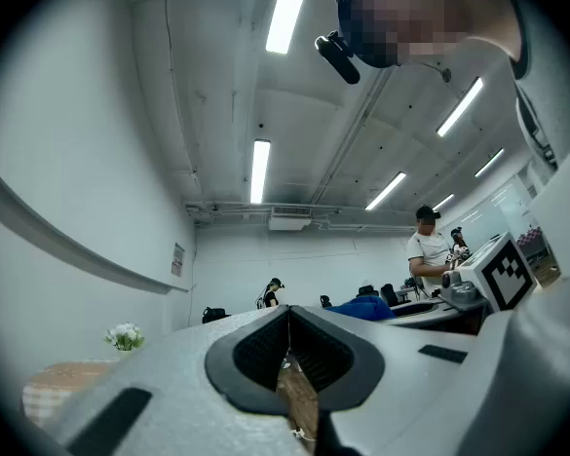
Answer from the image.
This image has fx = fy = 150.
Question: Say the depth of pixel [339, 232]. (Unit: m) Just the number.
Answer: 3.790

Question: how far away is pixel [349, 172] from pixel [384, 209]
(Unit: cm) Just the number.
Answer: 214.3

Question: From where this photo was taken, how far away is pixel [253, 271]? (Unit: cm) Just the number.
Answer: 287.3

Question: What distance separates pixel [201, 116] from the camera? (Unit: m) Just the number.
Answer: 1.380

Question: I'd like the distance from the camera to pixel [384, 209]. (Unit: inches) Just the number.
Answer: 155.6

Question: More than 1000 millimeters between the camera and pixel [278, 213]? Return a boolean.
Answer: True

